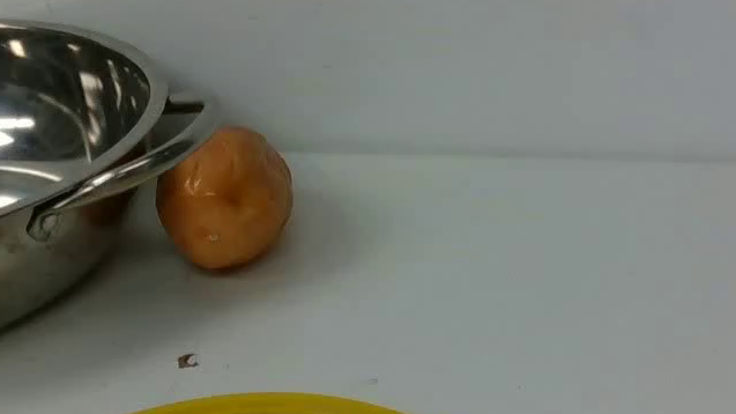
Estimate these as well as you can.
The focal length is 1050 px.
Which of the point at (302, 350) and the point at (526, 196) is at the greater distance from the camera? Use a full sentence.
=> Checking the point at (302, 350) against the point at (526, 196), the farther from the camera turns out to be the point at (526, 196).
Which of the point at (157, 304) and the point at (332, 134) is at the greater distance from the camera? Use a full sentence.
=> Checking the point at (157, 304) against the point at (332, 134), the farther from the camera turns out to be the point at (332, 134).
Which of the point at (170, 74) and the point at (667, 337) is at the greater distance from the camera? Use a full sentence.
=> Checking the point at (170, 74) against the point at (667, 337), the farther from the camera turns out to be the point at (170, 74).
